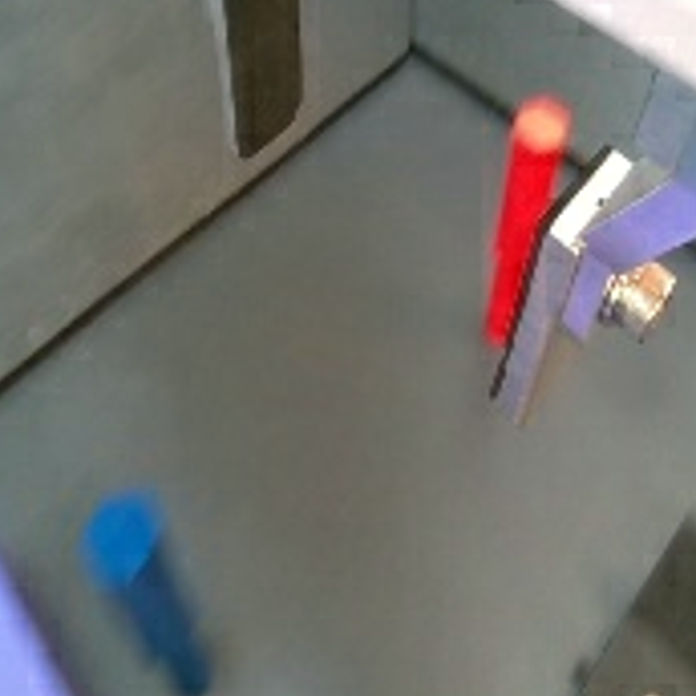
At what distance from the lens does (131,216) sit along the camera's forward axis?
35.3 centimetres

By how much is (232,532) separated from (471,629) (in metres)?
0.11

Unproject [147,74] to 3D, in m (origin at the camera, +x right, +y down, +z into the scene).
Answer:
(-0.113, -0.115, 0.357)

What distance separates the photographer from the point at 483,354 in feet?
1.10

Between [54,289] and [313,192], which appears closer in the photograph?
[54,289]

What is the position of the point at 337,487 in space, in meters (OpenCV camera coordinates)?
(-0.005, 0.049, 0.297)

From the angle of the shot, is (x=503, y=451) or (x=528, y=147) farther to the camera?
(x=503, y=451)

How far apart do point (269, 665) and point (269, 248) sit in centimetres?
18.3

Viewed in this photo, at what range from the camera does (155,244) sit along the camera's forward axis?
1.183 feet

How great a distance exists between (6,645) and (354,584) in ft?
0.44

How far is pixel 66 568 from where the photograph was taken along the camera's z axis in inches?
10.98

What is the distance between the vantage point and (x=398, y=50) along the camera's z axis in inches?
17.92

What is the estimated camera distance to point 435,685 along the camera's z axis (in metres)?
0.25

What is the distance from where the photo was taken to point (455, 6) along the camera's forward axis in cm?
43.6

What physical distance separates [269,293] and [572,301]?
259 mm

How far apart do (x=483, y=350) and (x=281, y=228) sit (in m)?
0.13

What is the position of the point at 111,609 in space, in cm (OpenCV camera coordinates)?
(-10.2, 8.5, 27.0)

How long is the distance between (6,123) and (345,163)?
0.20 m

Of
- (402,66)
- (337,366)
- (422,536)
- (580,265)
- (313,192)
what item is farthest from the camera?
(402,66)

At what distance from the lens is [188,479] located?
300mm

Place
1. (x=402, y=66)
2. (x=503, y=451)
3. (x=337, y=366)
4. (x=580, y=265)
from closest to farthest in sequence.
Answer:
(x=580, y=265) → (x=503, y=451) → (x=337, y=366) → (x=402, y=66)

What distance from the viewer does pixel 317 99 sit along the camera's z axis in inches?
16.43

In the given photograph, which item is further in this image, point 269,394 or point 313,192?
point 313,192
